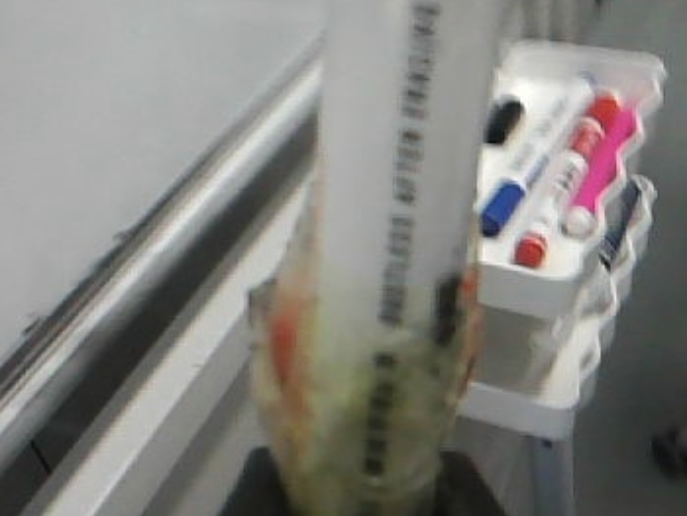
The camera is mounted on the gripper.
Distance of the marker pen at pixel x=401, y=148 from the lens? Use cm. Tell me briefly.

Somewhere near 7.2 cm.

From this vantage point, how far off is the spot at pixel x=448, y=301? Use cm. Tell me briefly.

The camera is 8.1 cm from the spot at pixel x=448, y=301.

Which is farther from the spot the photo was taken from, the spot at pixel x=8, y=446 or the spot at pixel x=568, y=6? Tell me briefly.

My answer is the spot at pixel x=568, y=6.

